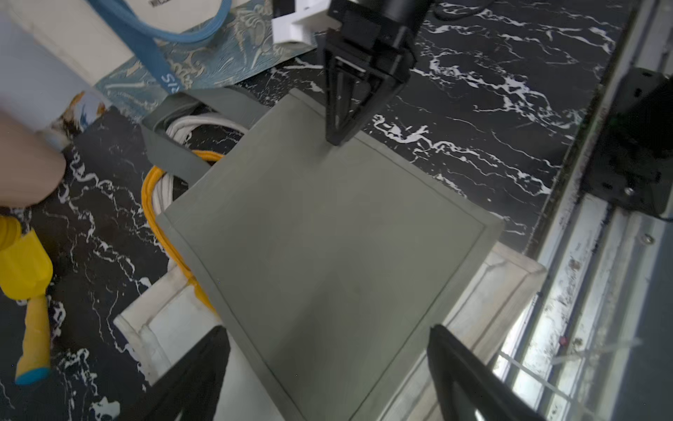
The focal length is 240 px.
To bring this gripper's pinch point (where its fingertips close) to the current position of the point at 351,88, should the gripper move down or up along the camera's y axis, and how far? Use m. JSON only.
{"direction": "up", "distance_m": 0.150}

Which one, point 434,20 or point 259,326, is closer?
point 259,326

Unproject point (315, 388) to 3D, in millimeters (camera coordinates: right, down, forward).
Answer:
(-12, 145, 199)

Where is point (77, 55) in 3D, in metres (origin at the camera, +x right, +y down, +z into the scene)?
(-0.321, -0.179, 0.299)

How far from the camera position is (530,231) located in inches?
10.60

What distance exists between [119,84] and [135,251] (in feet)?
0.751

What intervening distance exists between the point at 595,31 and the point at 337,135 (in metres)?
0.459

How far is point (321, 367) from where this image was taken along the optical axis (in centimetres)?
20.4

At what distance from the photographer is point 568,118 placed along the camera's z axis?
315mm

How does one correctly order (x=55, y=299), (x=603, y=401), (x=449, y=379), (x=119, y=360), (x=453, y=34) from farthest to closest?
(x=453, y=34) > (x=55, y=299) > (x=119, y=360) > (x=603, y=401) > (x=449, y=379)

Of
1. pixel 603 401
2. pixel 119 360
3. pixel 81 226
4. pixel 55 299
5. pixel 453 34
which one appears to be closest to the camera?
pixel 603 401

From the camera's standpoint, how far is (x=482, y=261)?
8.55 inches

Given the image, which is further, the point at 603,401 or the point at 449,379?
the point at 603,401

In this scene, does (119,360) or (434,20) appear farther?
(434,20)

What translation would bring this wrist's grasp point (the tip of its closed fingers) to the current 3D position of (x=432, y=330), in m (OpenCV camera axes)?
(0.042, -0.002, 0.002)

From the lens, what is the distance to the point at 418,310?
0.681ft

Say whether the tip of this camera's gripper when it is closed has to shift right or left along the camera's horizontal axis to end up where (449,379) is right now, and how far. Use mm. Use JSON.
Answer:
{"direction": "right", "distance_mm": 43}

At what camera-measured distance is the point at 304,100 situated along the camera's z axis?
331mm

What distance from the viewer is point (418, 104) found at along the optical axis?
1.172ft

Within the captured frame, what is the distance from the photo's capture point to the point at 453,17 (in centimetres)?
41.2

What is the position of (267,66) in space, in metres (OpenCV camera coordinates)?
(-0.111, -0.233, 0.423)

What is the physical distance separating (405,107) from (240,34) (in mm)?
281

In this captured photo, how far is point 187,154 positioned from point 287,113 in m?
0.147

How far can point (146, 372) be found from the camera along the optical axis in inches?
10.15

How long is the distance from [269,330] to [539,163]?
36.8 cm

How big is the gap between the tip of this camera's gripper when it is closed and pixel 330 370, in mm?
135

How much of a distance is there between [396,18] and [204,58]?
33.0 cm
